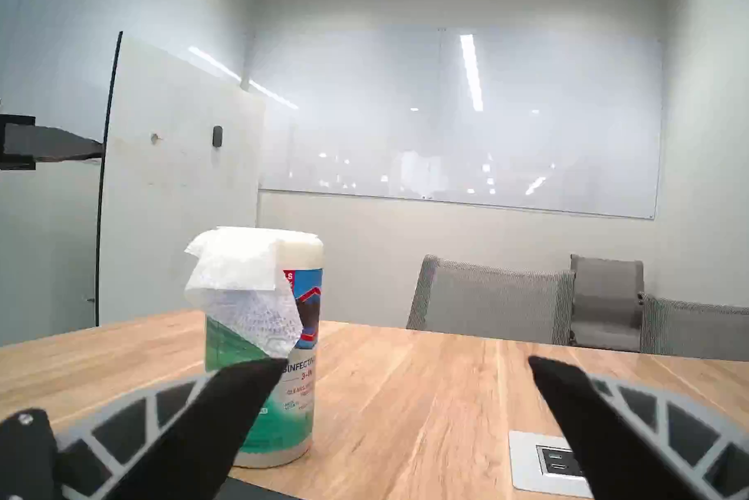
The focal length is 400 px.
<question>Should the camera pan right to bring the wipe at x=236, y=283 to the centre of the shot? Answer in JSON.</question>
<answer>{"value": "no"}</answer>
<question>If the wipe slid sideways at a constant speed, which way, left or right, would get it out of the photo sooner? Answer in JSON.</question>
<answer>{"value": "left"}</answer>
